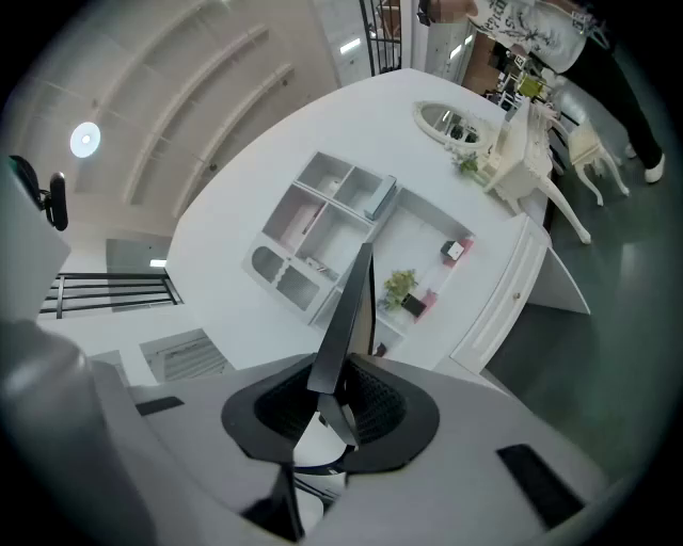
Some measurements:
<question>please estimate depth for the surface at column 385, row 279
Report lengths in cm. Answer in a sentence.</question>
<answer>The distance from the camera to the surface at column 385, row 279 comes out to 110 cm.</answer>
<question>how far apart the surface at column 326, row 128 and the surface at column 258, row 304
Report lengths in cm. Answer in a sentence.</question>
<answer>The estimated distance from the surface at column 258, row 304 to the surface at column 326, row 128 is 179 cm.</answer>
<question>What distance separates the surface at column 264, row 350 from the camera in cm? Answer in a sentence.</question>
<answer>The distance from the camera to the surface at column 264, row 350 is 134 cm.</answer>
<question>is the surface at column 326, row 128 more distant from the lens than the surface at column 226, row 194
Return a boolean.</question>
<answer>False</answer>
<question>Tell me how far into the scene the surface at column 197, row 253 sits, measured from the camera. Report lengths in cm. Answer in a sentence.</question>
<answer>From where the picture was taken, the surface at column 197, row 253 is about 157 cm away.</answer>
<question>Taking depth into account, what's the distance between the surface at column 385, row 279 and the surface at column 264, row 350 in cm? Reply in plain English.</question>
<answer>Straight-line distance, the surface at column 385, row 279 to the surface at column 264, row 350: 125 cm.</answer>
